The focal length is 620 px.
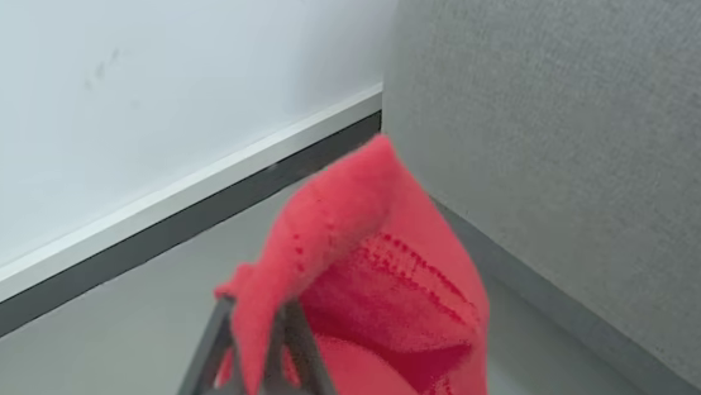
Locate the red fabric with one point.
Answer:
[410, 313]

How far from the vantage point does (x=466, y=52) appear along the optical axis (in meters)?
0.43

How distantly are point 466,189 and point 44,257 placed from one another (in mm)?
348

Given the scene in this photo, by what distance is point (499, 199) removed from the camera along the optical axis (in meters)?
0.45

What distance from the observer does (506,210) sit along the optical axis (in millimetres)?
449

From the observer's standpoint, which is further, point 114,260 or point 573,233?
point 114,260

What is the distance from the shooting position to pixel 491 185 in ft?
1.48

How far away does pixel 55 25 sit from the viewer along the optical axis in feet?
1.37

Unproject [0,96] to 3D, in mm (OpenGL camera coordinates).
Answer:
(-246, 74, -412)

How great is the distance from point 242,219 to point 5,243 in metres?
0.24

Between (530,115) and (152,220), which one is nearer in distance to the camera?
(530,115)

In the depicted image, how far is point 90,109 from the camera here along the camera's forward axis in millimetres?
467

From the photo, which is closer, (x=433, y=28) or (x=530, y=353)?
(x=433, y=28)

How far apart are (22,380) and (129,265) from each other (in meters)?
0.15

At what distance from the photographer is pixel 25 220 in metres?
0.47

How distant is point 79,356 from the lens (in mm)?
502

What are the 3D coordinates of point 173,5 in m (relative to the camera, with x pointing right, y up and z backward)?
(-0.134, 0.147, -0.475)

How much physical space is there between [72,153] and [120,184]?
5.8cm
